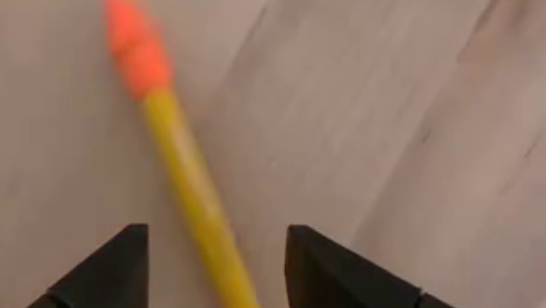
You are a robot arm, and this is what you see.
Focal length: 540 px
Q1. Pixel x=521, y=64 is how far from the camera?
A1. Roughly 138 mm.

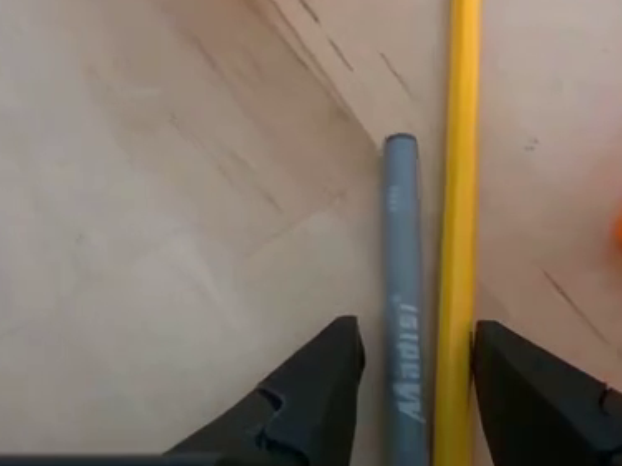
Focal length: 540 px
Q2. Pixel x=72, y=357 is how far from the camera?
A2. Roughly 104 mm.

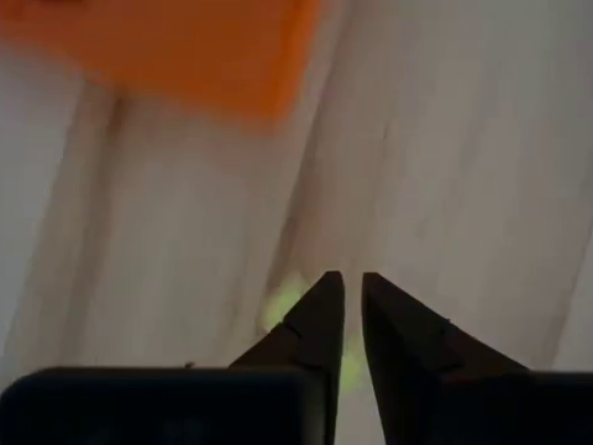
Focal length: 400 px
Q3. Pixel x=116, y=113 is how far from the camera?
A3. Roughly 167 mm.

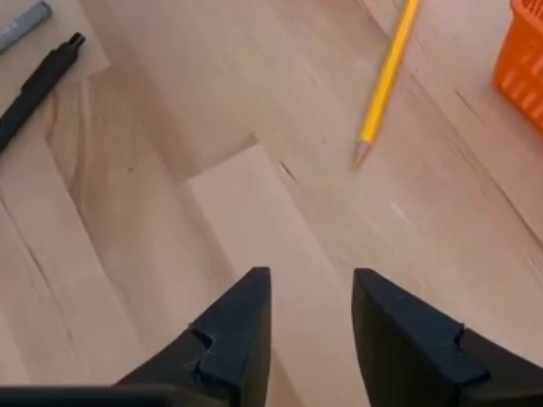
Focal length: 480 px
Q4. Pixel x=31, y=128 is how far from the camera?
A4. Roughly 239 mm.

